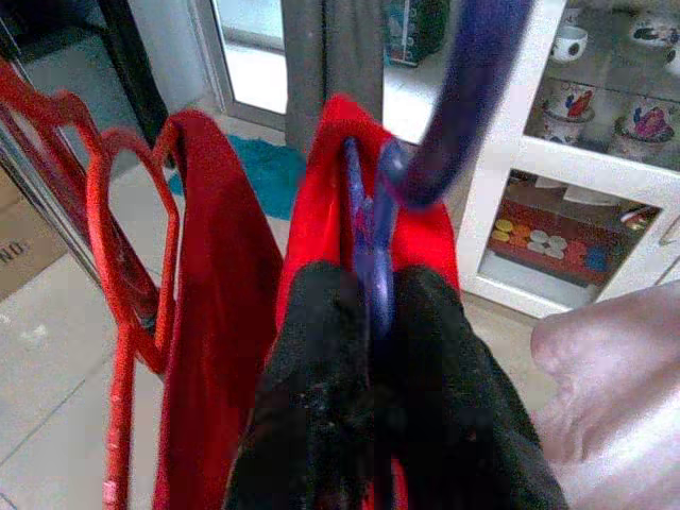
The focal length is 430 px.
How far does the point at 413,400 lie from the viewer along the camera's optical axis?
63 millimetres

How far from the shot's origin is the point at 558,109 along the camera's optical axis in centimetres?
79.6

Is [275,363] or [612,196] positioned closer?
[275,363]

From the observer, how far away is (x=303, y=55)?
1.09 metres

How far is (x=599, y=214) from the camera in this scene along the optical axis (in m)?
0.80

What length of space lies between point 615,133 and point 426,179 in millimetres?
893

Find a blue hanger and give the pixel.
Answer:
(468, 85)

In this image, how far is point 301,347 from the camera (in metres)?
0.07

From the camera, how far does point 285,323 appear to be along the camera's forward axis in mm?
72

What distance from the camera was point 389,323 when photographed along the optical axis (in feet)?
0.25

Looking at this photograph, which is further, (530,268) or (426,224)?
(530,268)

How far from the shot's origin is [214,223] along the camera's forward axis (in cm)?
19.6

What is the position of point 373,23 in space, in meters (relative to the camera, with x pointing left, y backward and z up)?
(-0.075, -0.983, 0.517)

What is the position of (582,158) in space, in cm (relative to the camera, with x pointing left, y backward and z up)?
(-39.1, -69.0, 14.6)

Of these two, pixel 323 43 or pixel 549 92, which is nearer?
pixel 549 92

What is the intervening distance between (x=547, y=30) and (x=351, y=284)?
661mm

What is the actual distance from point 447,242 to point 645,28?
769 mm

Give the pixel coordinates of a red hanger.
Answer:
[117,266]

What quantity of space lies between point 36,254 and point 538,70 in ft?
4.17
